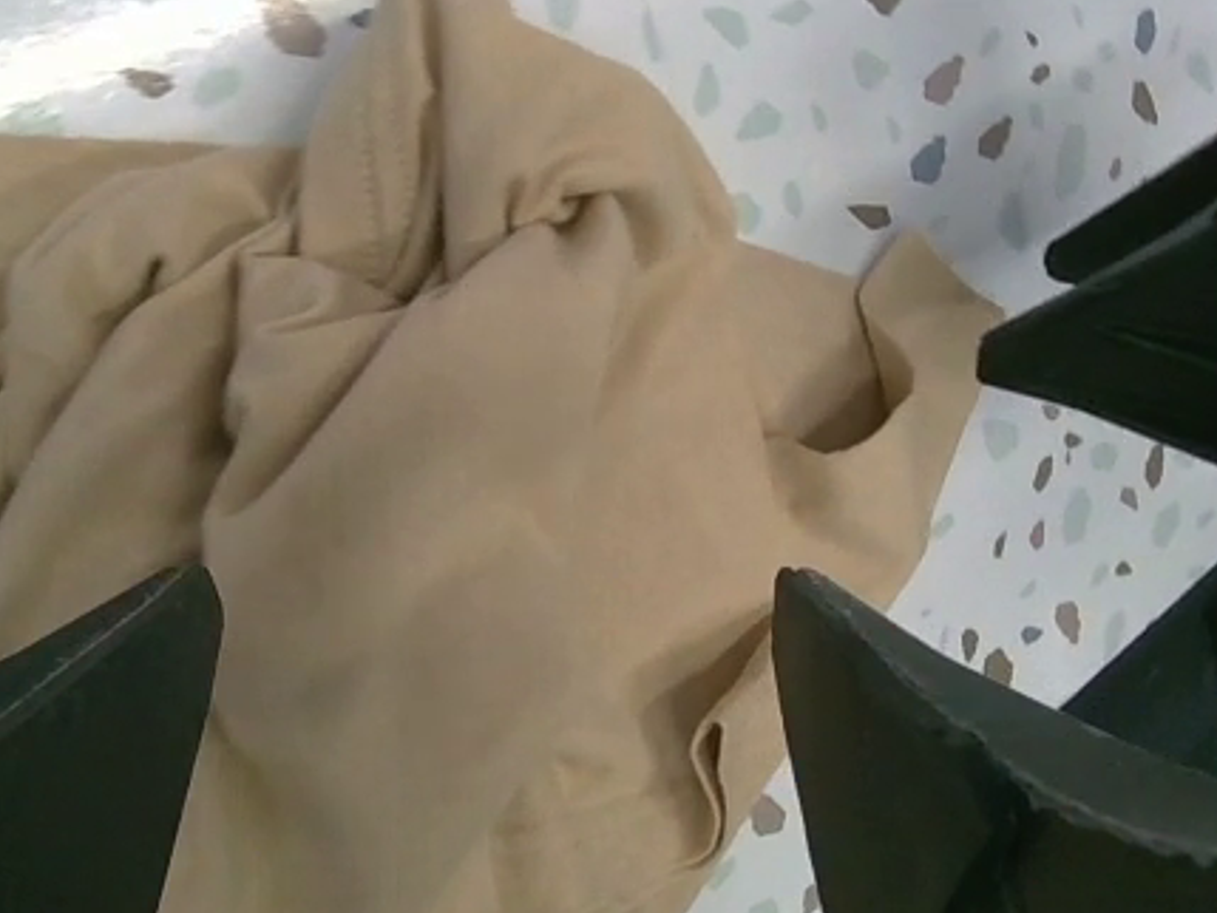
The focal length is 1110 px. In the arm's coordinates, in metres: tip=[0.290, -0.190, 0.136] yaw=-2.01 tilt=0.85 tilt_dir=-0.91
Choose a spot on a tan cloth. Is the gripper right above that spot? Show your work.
Tan cloth: at (492, 438)
Where the gripper would land: (373, 520)
Gap right in the image ≈ 0.025 m
Gap up in the image ≈ 0.012 m
Image right, in the arm's axes = (cos(yaw), sin(yaw)) = (cos(-2.01), sin(-2.01)) = (-0.425, -0.905)
Image up, in the arm's axes = (-sin(yaw), cos(yaw)) = (0.905, -0.425)
Move = gap right * image right + gap up * image up = 0.025 * (-0.425, -0.905) + 0.012 * (0.905, -0.425) = (0.000, -0.028) m
Target = tip + move = (0.290, -0.190) + (0.000, -0.028) = (0.290, -0.218) m
Length of the move = sqrt(0.000^2 + (-0.028)^2) = 0.028 m
Lined up (within 0.02 m)? 0.028 >= 0.02, so no
